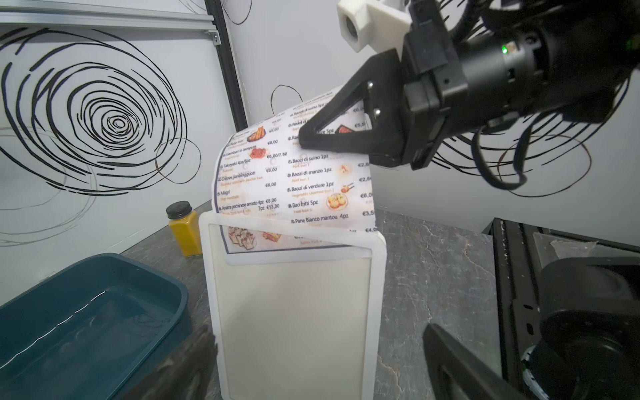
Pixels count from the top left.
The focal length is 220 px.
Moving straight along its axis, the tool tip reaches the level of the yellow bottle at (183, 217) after 31 cm.
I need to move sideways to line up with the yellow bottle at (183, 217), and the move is 26 cm to the left.
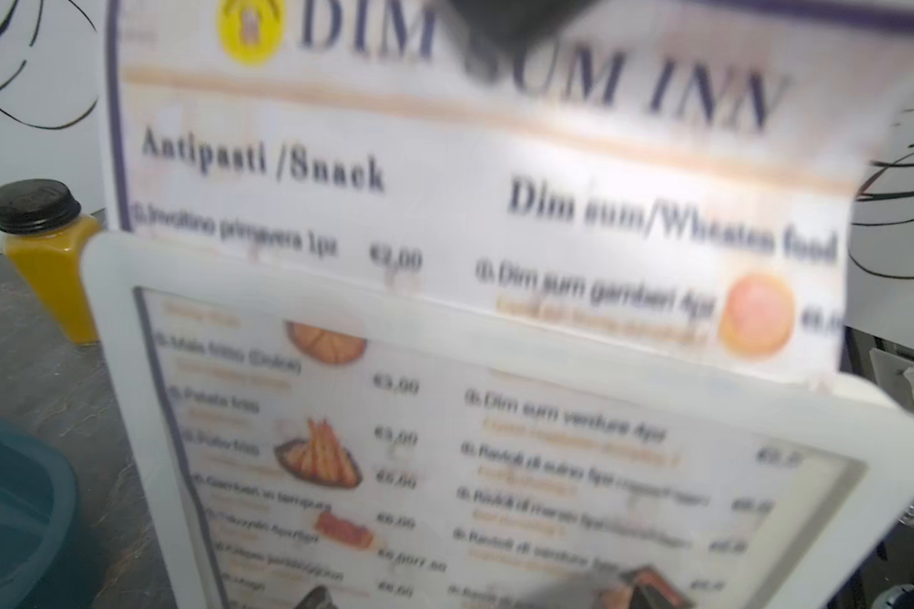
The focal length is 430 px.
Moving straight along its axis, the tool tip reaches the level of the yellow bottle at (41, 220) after 21 cm.
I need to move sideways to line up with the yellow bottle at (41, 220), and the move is 28 cm to the left.
